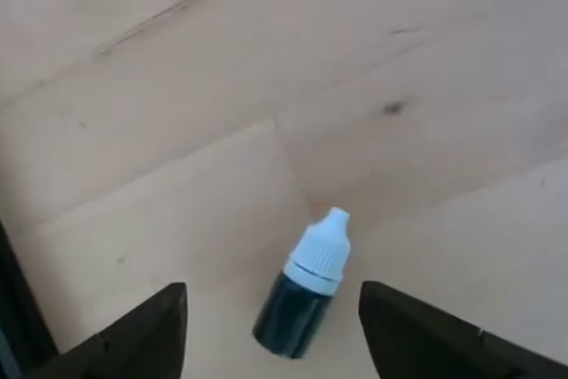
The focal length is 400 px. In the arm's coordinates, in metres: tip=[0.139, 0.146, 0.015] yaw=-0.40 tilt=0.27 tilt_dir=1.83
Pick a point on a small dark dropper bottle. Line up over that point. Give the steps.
Small dark dropper bottle: at (303, 302)
Where the gripper would land: (279, 267)
Gap right in the image: about 0.008 m
Gap up in the image: about -0.011 m
Image right, in the arm's axes = (cos(yaw), sin(yaw)) = (cos(-0.40), sin(-0.40)) = (0.921, -0.389)
Image up, in the arm's axes = (-sin(yaw), cos(yaw)) = (0.389, 0.921)
Move = gap right * image right + gap up * image up = 0.008 * (0.921, -0.389) + (-0.011) * (0.389, 0.921) = (0.003, -0.013) m
Goal = tip + move = (0.139, 0.146) + (0.003, -0.013) = (0.142, 0.133) m
Length of the move = sqrt(0.003^2 + (-0.013)^2) = 0.013 m
Lined up before the move (within 0.02 m)? 0.013 < 0.02, so yes
